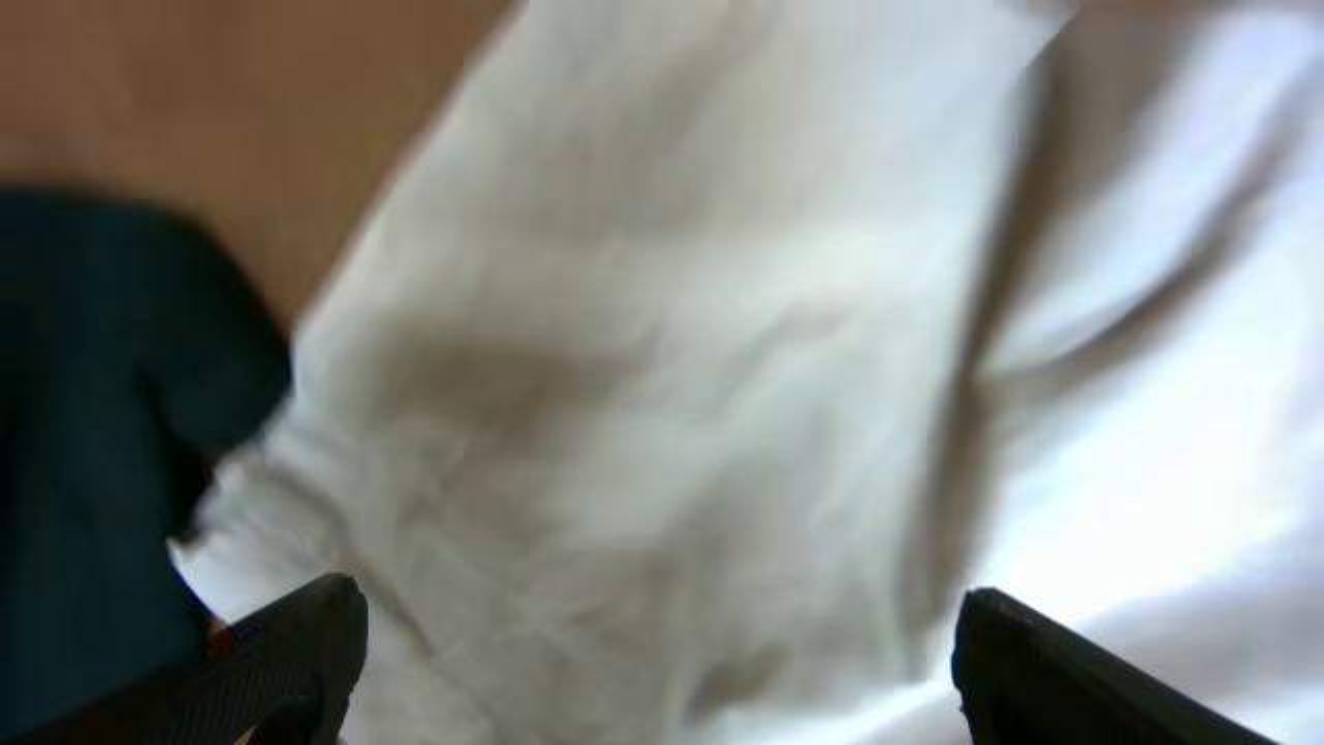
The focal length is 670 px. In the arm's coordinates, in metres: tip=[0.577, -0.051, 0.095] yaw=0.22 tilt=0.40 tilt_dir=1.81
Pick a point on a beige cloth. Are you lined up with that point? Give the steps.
Beige cloth: at (811, 334)
Spot straight below the gripper: (663, 473)
Error right in the image ≈ 0.041 m
Error up in the image ≈ 0.039 m
Image right, in the arm's axes = (cos(yaw), sin(yaw)) = (cos(0.22), sin(0.22)) = (0.976, 0.218)
Image up, in the arm's axes = (-sin(yaw), cos(yaw)) = (-0.218, 0.976)
Move = error right * image right + error up * image up = 0.041 * (0.976, 0.218) + 0.039 * (-0.218, 0.976) = (0.032, 0.047) m
New position = tip + move = (0.577, -0.051) + (0.032, 0.047) = (0.609, -0.004) m
Distance to move = sqrt(0.032^2 + 0.047^2) = 0.057 m
Lined up (within 0.02 m)? 0.057 >= 0.02, so no
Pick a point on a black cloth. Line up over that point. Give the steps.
Black cloth: at (145, 371)
Spot straight below the gripper: (663, 473)
Error right in the image ≈ -0.138 m
Error up in the image ≈ 0.029 m
Image right, in the arm's axes = (cos(yaw), sin(yaw)) = (cos(0.22), sin(0.22)) = (0.976, 0.218)
Image up, in the arm's axes = (-sin(yaw), cos(yaw)) = (-0.218, 0.976)
Move = error right * image right + error up * image up = -0.138 * (0.976, 0.218) + 0.029 * (-0.218, 0.976) = (-0.141, -0.002) m
New position = tip + move = (0.577, -0.051) + (-0.141, -0.002) = (0.436, -0.053) m
Distance to move = sqrt((-0.141)^2 + (-0.002)^2) = 0.141 m
Lined up before moving (within 0.02 m)? 0.141 >= 0.02, so no
